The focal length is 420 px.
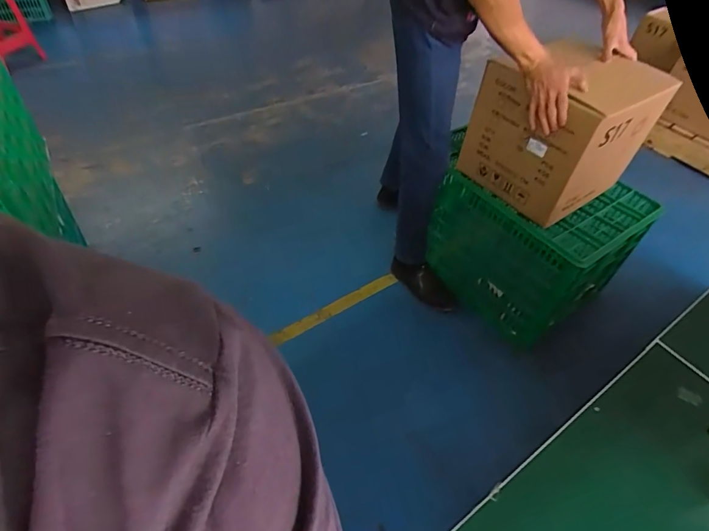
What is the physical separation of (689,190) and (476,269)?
1.548 m

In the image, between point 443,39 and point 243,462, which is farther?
point 443,39

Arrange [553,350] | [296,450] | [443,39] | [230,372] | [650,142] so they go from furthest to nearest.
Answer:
[650,142] > [553,350] > [443,39] > [296,450] > [230,372]

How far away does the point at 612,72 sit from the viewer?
1105mm

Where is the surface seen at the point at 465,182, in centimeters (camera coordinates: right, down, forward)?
(33.4, -25.1, 128.5)

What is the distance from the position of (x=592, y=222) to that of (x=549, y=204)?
0.552 feet

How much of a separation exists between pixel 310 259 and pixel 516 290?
107.5 centimetres

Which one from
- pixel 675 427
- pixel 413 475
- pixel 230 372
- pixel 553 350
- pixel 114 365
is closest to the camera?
pixel 114 365

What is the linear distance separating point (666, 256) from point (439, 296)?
1.143 metres

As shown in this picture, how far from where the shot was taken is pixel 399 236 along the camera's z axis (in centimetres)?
146.7

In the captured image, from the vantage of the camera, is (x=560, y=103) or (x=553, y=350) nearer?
(x=560, y=103)

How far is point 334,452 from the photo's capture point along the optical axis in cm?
113.4

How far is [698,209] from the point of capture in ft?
6.936

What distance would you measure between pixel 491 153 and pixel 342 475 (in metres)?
0.949

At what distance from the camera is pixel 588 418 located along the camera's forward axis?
1.365 ft

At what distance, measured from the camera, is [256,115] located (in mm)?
2230

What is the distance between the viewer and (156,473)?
0.117 metres

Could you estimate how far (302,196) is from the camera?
192.1cm

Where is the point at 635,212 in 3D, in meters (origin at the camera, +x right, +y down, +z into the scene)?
(0.819, -0.155, 1.238)

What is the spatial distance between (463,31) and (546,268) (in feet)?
2.101

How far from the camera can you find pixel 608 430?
16.23 inches

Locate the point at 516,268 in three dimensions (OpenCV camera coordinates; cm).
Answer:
(48.1, 0.8, 125.8)
